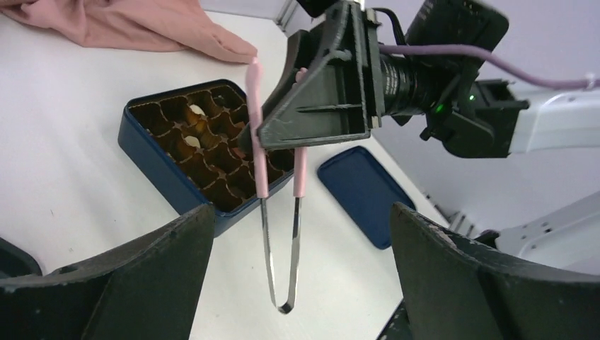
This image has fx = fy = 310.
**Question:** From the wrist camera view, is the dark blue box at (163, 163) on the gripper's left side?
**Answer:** Yes.

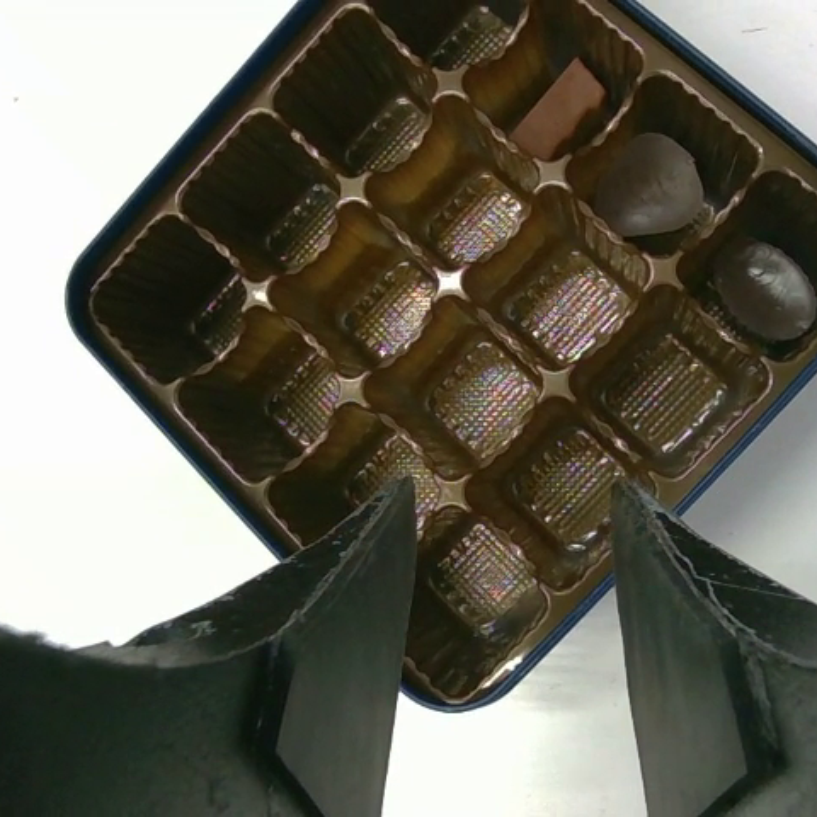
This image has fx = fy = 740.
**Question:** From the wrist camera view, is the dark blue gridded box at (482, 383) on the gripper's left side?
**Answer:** Yes.

